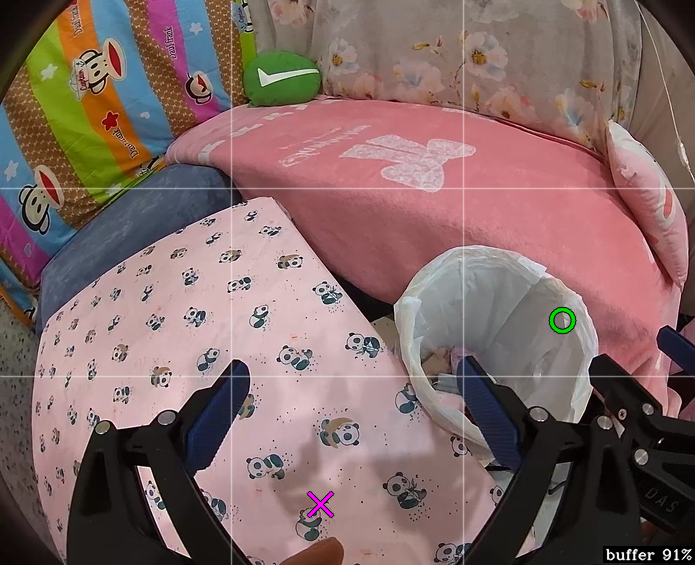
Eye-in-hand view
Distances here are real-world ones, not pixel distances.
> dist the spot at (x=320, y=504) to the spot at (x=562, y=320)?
0.337m
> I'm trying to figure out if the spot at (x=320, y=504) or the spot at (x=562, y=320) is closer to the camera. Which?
the spot at (x=320, y=504)
